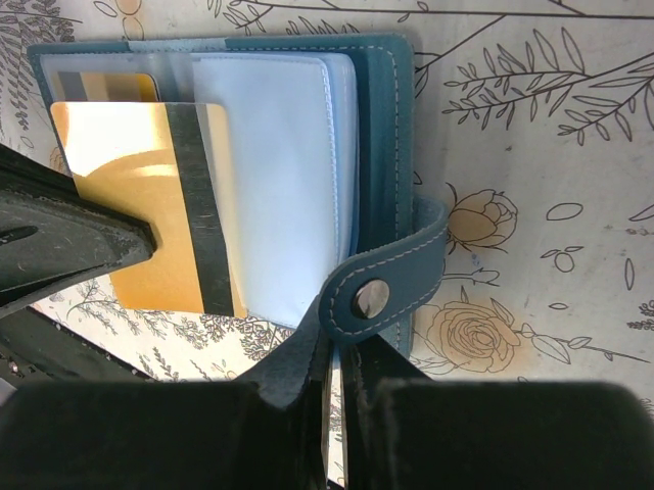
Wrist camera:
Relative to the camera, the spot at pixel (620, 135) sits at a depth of nine centimetres.
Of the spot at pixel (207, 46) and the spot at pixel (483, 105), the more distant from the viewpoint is the spot at pixel (207, 46).
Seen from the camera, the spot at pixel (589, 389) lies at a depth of three centimetres.
